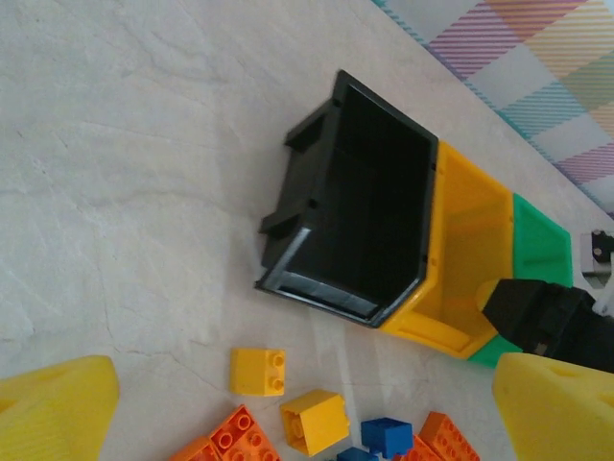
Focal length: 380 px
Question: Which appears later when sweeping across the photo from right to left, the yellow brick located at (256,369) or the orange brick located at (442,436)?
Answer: the yellow brick

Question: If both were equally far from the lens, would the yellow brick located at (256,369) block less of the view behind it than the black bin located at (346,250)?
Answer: yes

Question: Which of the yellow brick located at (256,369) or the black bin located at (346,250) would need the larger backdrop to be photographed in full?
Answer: the black bin

